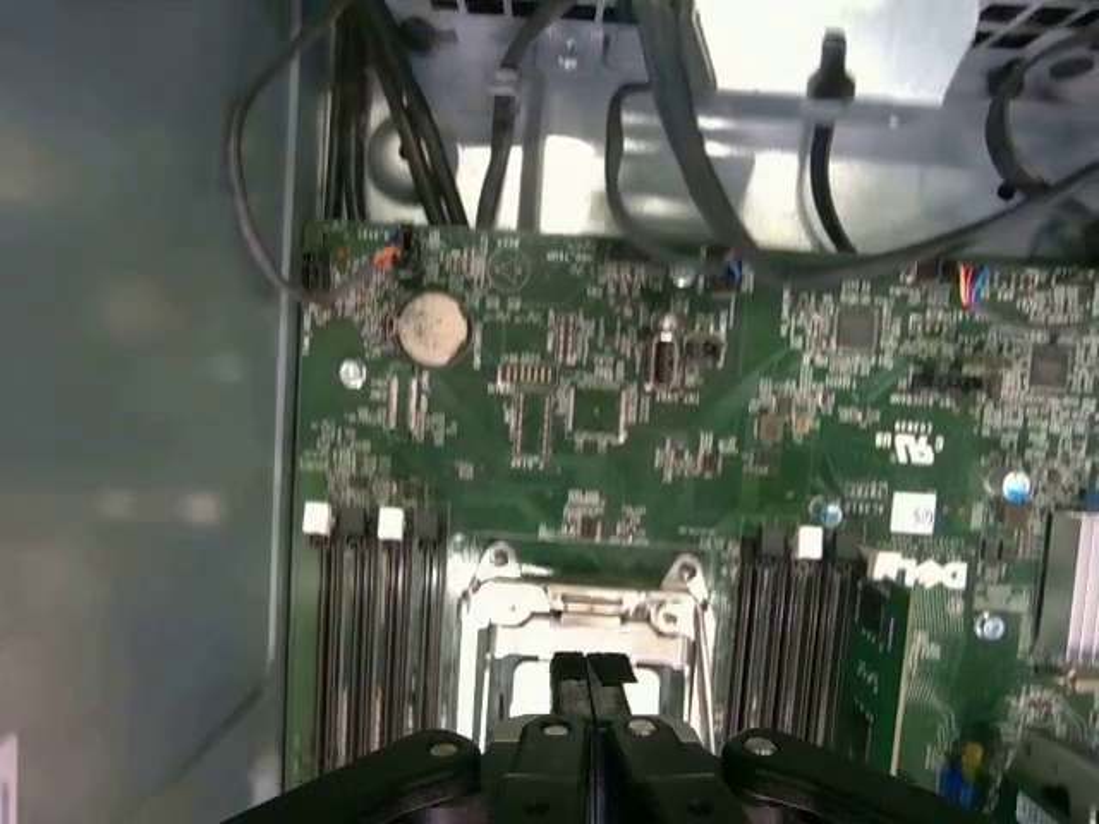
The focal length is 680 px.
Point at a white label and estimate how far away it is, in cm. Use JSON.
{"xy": [914, 507], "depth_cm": 20.5}
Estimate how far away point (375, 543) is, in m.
0.204
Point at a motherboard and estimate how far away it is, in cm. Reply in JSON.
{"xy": [581, 419], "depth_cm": 20.5}
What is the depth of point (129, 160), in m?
0.123
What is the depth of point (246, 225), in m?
0.161
